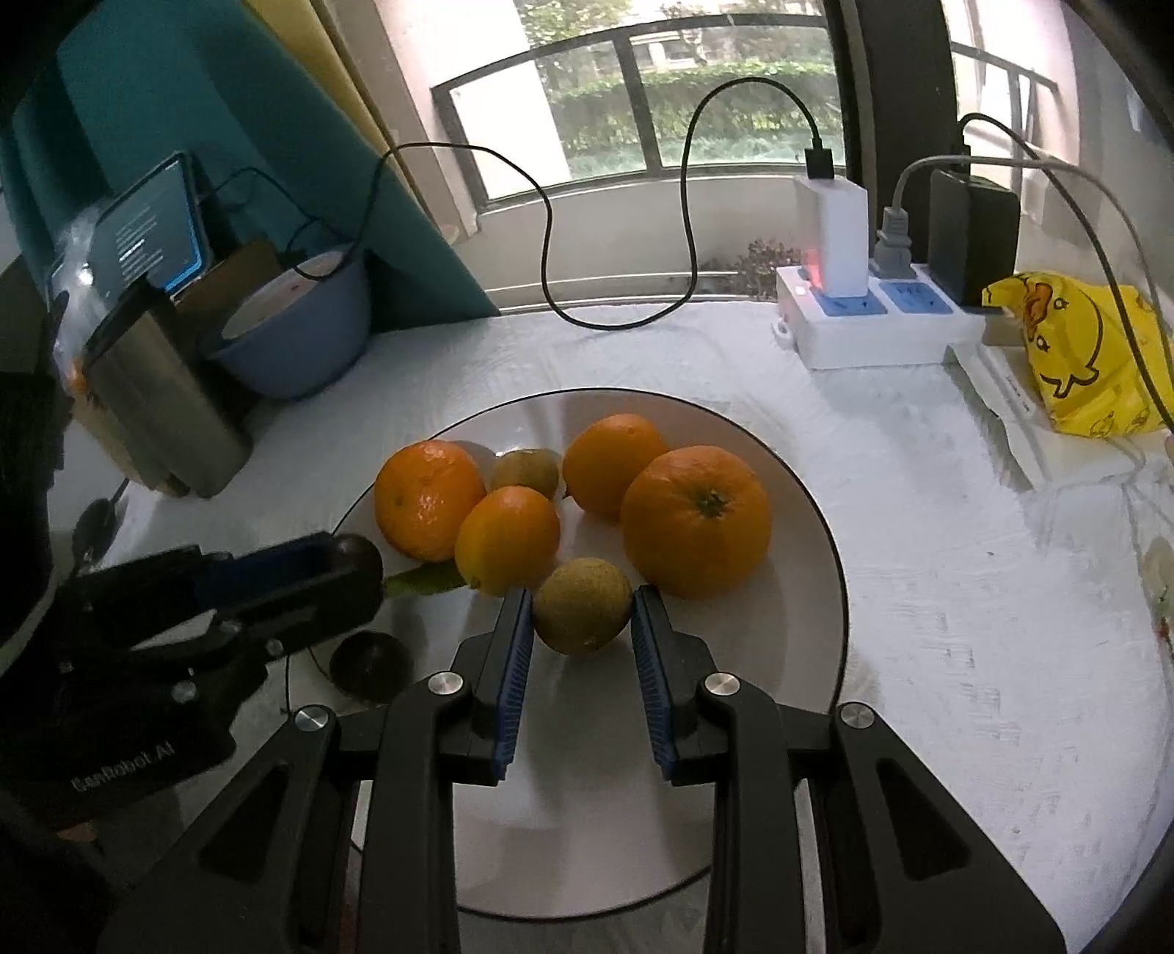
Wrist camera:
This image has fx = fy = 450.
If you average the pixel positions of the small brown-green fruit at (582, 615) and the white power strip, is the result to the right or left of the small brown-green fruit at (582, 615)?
Right.
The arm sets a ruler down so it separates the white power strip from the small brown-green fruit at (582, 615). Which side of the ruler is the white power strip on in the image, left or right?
Right.
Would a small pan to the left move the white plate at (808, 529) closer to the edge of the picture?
Yes.
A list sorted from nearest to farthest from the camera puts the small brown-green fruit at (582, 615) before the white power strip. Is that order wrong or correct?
Correct.
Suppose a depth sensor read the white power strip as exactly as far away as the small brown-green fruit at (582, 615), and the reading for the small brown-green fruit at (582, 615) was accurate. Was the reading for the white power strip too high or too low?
Too low.
